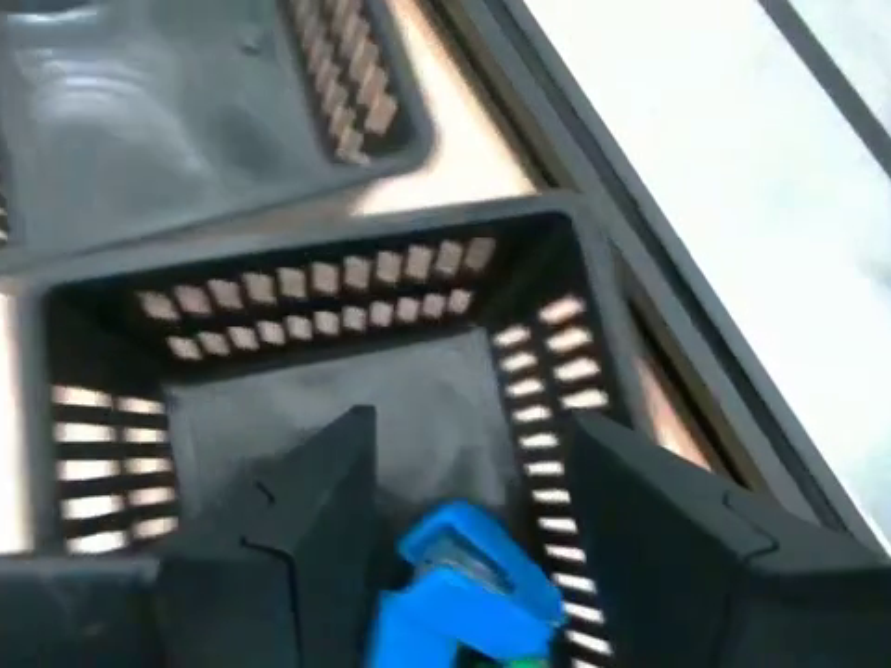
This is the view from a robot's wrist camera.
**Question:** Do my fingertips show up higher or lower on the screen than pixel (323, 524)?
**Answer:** Higher

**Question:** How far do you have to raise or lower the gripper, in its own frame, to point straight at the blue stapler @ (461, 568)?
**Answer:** Down by 1.6 in

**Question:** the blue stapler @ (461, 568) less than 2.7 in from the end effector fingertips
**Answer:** Yes

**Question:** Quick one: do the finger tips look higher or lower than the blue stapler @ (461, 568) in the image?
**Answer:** Higher

